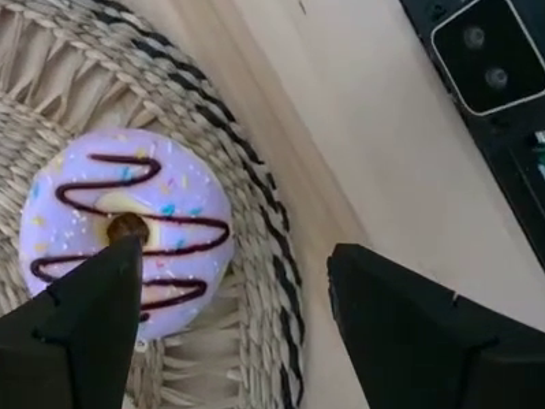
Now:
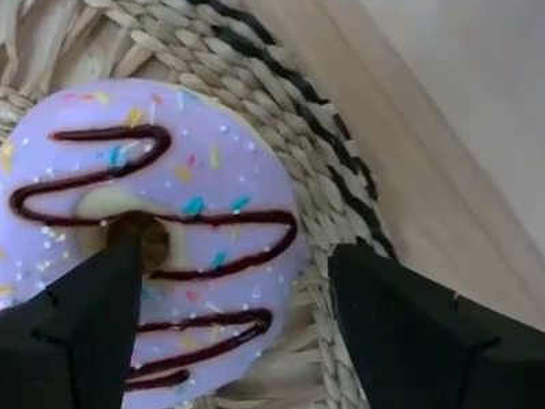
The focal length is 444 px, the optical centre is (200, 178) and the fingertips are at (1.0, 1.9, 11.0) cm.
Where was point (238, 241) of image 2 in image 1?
[192, 235]
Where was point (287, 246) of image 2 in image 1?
[221, 243]
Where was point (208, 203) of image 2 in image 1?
[177, 209]
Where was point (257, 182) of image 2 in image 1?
[208, 201]
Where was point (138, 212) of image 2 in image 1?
[132, 214]
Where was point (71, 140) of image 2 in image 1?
[100, 160]
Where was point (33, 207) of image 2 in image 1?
[70, 196]
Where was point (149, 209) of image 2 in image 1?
[140, 210]
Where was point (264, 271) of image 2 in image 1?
[204, 256]
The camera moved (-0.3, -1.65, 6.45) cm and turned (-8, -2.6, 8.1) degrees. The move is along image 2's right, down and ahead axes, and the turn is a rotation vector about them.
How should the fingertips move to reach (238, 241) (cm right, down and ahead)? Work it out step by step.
Same point in image 1: (192, 235)
Lens distortion: small
Without the rotation = (192, 235) rotated by (8, 2.6, -8.1) degrees = (216, 172)
Shift in y = 172 - 241 = -69 px
Pixels from centre = 172 - 178 = -6 px
Depth = (focal length · move down - pixels from centre · move ahead) / shift = (444 · (-1.65) - (-6) · 6.45) / (-69) = (-732.6 - (-38.7)) / (-69) = -693.9 / (-69) = 10.1 cm
Right of the camera = (x - centre x) · depth / focal length = (238 - 200) · 10.1 / 444 = 0.9 cm
Down from the camera = (y - centre y) · depth / focal length = (241 - 178) · 10.1 / 444 = 1.4 cm
From the fingertips = (right, down, depth) - fingertips = (0.9, 1.4, 10.1) - (1.0, 1.9, 11.0) = (-0.1, -0.5, -0.9) cm
Between the fingers? yes
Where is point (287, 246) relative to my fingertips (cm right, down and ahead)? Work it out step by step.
Same point in image 1: (221, 243)
Lens distortion: small
Without the rotation = (221, 243) rotated by (8, 2.6, -8.1) degrees = (245, 176)
Shift in y = 176 - 246 = -70 px
Pixels from centre = 176 - 178 = -2 px
Depth = (focal length · move down - pixels from centre · move ahead) / shift = (444 · (-1.65) - (-2) · 6.45) / (-70) = (-732.6 - (-12.9)) / (-70) = -719.7 / (-70) = 10.3 cm
Right of the camera = (x - centre x) · depth / focal length = (287 - 200) · 10.3 / 444 = 2.0 cm
Down from the camera = (y - centre y) · depth / focal length = (246 - 178) · 10.3 / 444 = 1.6 cm
From the fingertips = (right, down, depth) - fingertips = (2.0, 1.6, 10.3) - (1.0, 1.9, 11.0) = (1.0, -0.3, -0.7) cm
Between the fingers? yes
